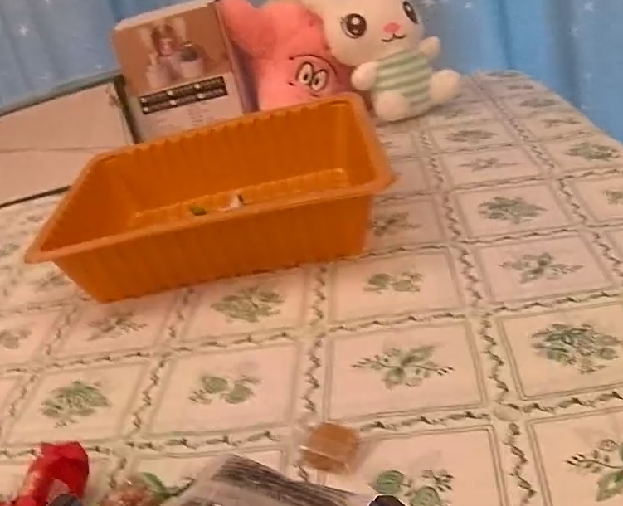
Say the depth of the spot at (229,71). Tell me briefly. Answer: Its depth is about 71.1 cm.
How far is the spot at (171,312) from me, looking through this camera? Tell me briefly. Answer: It's about 43.3 cm away.
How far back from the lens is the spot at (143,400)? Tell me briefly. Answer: Approximately 35.0 cm.
